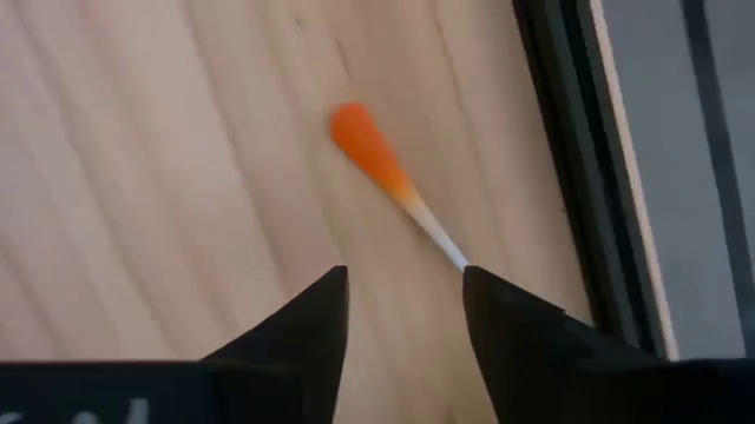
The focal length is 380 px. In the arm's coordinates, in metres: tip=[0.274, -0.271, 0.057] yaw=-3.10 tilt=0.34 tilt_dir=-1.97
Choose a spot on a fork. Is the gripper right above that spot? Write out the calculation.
Fork: at (376, 150)
Going straight down, the gripper lands at: (377, 249)
Gap right in the picture ~ -0.001 m
Gap up in the picture ~ 0.043 m
Picture right, in the arm's axes = (cos(yaw), sin(yaw)) = (cos(-3.10), sin(-3.10)) = (-0.999, -0.042)
Picture up, in the arm's axes = (-sin(yaw), cos(yaw)) = (0.042, -0.999)
Move = gap right * picture right + gap up * picture up = -0.001 * (-0.999, -0.042) + 0.043 * (0.042, -0.999) = (0.003, -0.043) m
New position = tip + move = (0.274, -0.271) + (0.003, -0.043) = (0.277, -0.314) m
Distance to move = sqrt(0.003**2 + (-0.043)**2) = 0.043 m
Lined up (within 0.02 m)? 0.043 >= 0.02, so no
